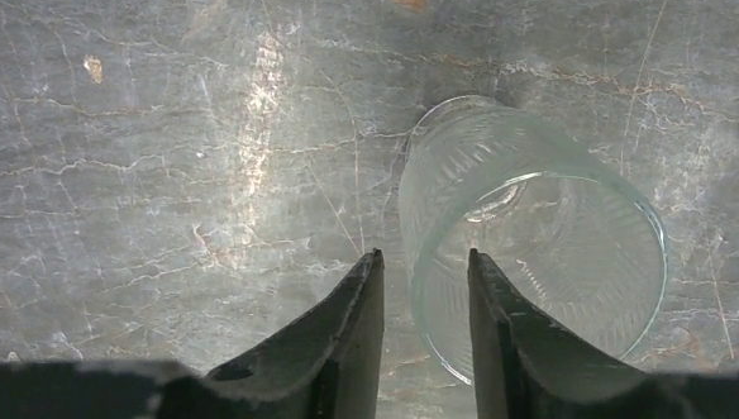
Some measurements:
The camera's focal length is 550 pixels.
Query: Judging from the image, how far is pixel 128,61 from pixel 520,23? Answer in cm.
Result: Roughly 15.6cm.
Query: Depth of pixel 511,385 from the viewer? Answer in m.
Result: Roughly 0.072m.
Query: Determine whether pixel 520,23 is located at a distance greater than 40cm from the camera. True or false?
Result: False.
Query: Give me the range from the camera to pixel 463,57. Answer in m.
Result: Roughly 0.222m.
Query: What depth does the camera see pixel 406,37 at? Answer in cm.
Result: Roughly 21.9cm.
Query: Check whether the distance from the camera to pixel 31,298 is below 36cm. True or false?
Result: True.
